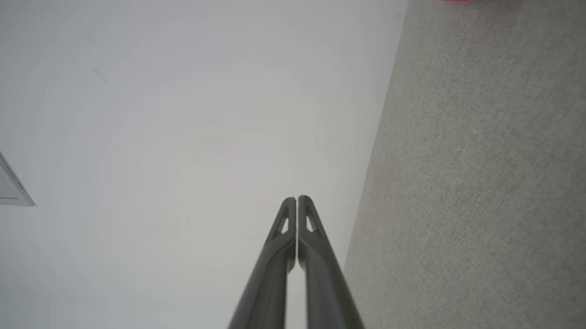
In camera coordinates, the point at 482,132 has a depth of 17 cm.
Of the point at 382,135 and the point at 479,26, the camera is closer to the point at 479,26.
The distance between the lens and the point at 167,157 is 58 cm.
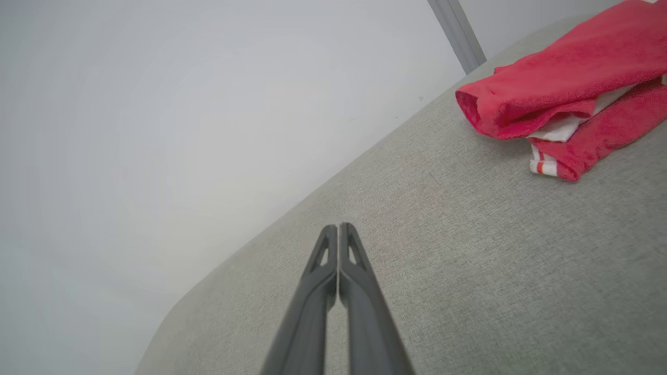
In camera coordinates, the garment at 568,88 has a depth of 17 cm.
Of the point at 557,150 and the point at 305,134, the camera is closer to the point at 557,150.
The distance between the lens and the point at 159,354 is 46 cm.
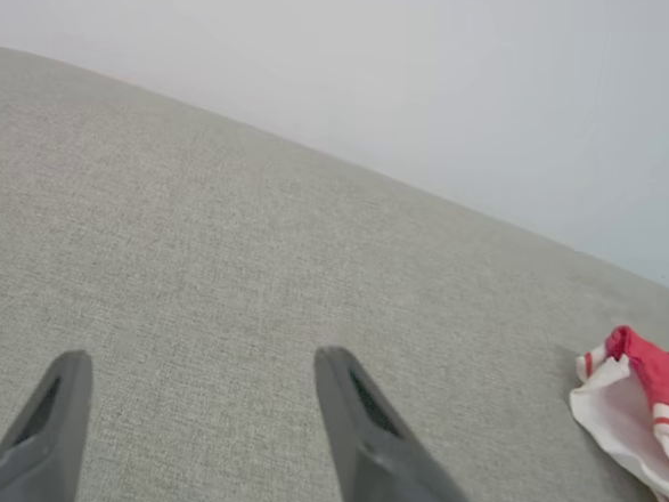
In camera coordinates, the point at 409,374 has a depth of 28 cm.
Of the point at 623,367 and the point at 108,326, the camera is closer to the point at 108,326.
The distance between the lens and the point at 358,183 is 42 cm.
